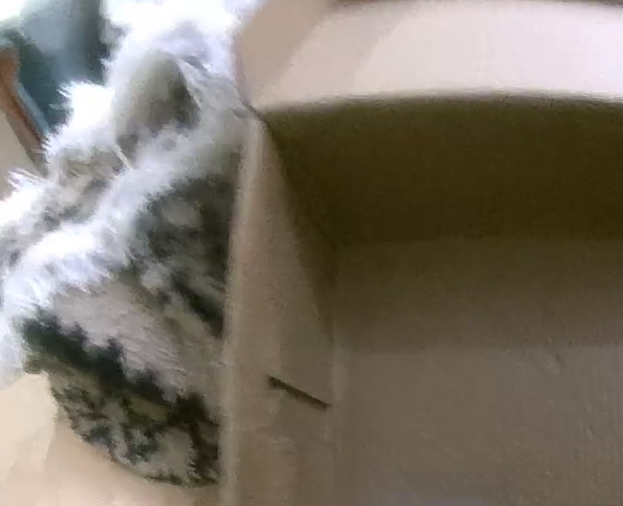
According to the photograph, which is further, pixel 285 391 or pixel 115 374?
pixel 115 374

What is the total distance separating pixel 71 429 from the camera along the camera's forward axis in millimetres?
291

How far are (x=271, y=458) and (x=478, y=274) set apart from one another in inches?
5.20

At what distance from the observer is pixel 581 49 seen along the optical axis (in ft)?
0.560

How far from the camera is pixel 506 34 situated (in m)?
0.191

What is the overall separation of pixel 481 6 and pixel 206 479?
0.279 meters

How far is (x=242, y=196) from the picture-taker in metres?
0.153

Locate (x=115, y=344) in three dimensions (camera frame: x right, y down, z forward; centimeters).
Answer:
(-9.3, 3.7, 22.2)

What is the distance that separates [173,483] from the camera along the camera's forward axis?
9.48 inches

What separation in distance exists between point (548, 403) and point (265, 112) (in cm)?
16.5

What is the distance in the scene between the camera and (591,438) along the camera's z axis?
18.2cm

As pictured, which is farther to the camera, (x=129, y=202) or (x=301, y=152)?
(x=129, y=202)

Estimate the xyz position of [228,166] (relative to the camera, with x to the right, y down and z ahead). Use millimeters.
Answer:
(-39, -41, 229)

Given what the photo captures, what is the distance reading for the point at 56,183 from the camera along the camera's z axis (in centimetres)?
32.0

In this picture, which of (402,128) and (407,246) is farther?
(407,246)

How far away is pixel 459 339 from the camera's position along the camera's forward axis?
0.714 ft

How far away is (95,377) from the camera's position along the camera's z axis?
233mm

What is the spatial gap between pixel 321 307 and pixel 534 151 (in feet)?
0.358

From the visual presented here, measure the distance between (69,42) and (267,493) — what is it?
0.458m

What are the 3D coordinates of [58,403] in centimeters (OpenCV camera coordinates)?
(-15.8, 7.9, 27.2)

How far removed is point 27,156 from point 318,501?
468 millimetres

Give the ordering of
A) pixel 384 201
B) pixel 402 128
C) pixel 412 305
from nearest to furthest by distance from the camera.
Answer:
pixel 402 128, pixel 384 201, pixel 412 305

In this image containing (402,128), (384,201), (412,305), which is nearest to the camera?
(402,128)
